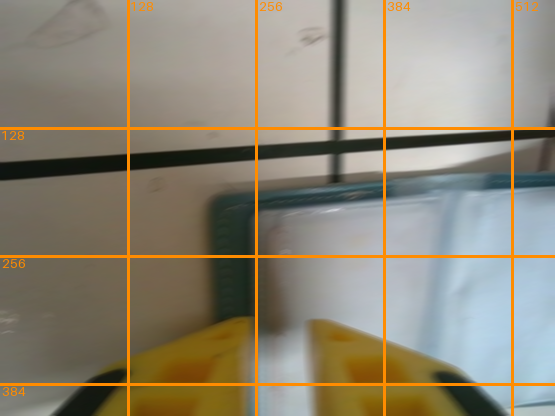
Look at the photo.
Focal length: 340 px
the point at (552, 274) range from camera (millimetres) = 136
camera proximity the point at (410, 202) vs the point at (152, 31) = point at (152, 31)
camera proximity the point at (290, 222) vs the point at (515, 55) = point at (290, 222)
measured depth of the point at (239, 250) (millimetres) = 94
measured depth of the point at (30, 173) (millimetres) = 75
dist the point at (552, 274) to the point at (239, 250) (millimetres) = 128
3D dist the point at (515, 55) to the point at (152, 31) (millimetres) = 121
